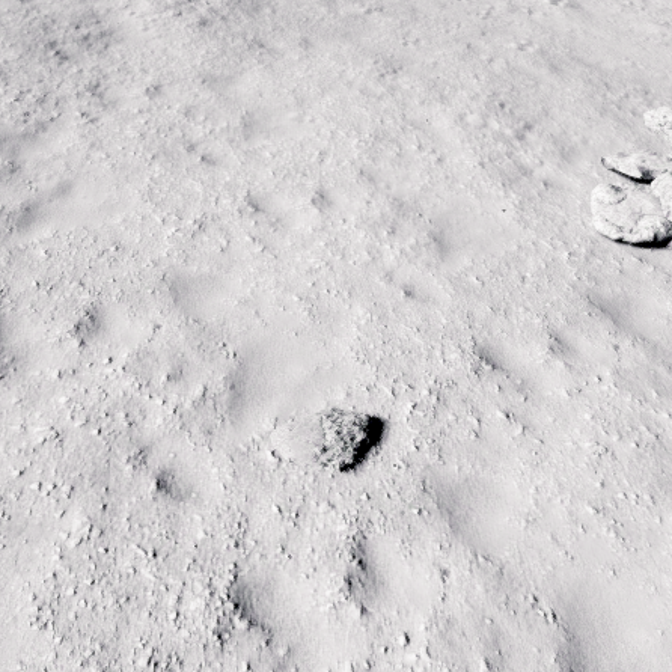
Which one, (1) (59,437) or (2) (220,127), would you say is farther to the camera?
(2) (220,127)

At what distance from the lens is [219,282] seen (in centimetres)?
647

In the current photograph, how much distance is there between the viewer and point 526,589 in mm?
4441

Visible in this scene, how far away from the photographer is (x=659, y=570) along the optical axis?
4787 millimetres

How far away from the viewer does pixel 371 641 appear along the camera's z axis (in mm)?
3906

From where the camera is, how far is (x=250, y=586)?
4.01m

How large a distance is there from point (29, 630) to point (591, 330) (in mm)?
7293

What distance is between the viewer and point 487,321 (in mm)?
6805

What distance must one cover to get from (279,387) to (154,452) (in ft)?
5.12

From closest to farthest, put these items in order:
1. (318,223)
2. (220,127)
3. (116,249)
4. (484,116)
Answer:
(116,249) → (318,223) → (220,127) → (484,116)

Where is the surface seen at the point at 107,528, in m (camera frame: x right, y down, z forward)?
(-2.09, 1.76, 4.08)

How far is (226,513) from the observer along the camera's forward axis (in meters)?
4.43

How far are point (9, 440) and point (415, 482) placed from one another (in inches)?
162

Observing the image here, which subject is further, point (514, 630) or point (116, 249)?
point (116, 249)

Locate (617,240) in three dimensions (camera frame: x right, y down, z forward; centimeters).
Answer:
(451, -148, 844)

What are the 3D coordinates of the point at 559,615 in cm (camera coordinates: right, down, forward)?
(204, 258, 433)

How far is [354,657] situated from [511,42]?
14.8 meters

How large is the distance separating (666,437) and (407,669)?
4187 mm

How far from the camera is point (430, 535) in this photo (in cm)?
463

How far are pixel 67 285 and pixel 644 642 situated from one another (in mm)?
7270

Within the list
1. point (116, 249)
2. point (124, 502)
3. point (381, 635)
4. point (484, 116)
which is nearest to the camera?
point (381, 635)

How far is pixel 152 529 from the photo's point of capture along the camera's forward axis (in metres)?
4.16

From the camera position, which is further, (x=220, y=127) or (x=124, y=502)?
(x=220, y=127)
